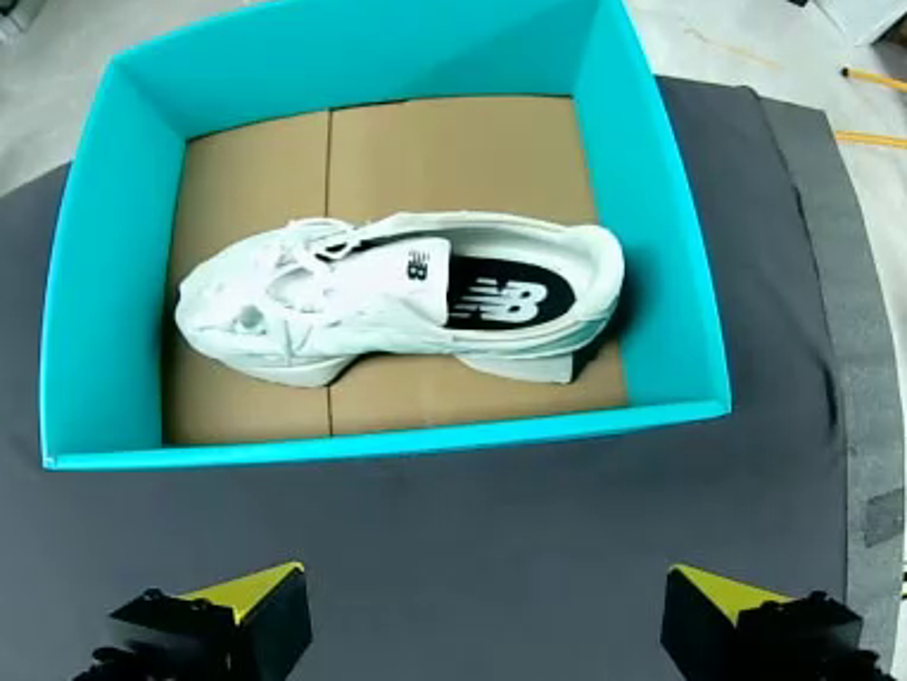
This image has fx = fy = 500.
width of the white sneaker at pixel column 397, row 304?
approximately 3.0 inches
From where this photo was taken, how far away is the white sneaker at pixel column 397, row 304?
approximately 9.9 inches
